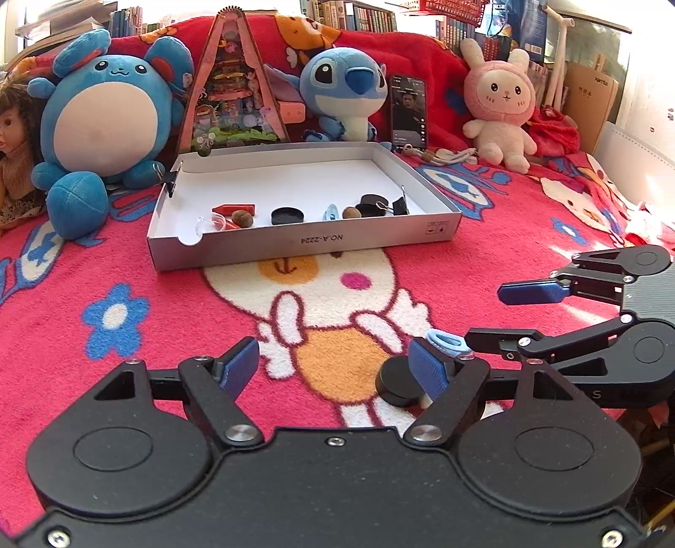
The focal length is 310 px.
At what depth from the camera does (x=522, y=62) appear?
0.518 metres

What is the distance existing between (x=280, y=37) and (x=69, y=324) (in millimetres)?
520

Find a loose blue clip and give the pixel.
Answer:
(447, 342)

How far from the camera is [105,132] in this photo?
28.1 centimetres

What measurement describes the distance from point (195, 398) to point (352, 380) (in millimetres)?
130

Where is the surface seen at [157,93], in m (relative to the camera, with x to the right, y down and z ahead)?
(-0.237, -0.230, 0.325)

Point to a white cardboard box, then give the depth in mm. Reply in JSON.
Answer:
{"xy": [304, 243], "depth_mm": 266}

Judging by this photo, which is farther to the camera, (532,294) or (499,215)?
(499,215)

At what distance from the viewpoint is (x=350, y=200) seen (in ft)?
1.211

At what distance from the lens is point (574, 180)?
0.542 metres

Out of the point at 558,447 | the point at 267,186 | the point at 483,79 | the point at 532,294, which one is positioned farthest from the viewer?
the point at 483,79

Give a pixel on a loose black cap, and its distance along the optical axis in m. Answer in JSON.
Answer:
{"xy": [399, 386], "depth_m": 0.173}

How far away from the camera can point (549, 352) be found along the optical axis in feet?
0.418

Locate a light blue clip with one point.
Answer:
(331, 212)

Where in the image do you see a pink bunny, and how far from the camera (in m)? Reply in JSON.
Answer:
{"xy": [502, 114], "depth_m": 0.540}

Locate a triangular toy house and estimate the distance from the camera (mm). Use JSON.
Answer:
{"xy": [234, 93], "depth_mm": 382}

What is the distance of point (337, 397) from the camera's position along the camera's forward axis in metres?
0.177

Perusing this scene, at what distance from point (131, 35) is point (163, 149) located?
0.742 feet

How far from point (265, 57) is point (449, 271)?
1.480 ft

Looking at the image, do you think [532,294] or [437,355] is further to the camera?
[532,294]

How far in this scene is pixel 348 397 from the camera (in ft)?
0.579

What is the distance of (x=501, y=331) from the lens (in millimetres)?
169

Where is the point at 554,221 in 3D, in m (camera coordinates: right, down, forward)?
(0.353, -0.071, 0.416)
